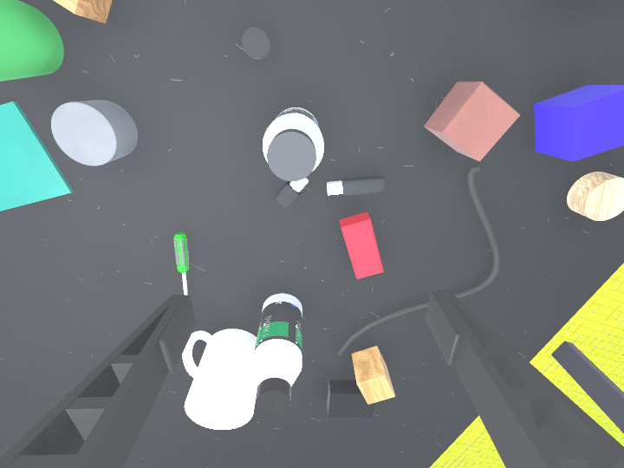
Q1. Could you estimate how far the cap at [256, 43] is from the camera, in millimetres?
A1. Maybe 234 millimetres.

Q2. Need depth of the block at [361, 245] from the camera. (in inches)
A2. Approximately 12.1 inches.

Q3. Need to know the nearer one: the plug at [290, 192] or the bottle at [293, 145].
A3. The bottle sits closer.

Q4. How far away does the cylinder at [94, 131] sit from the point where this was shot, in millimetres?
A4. Estimated at 239 millimetres.

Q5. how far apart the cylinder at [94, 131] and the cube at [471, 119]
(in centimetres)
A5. Just about 30.1 centimetres.

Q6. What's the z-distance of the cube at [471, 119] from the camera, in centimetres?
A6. The camera is 23.4 centimetres from the cube at [471, 119].

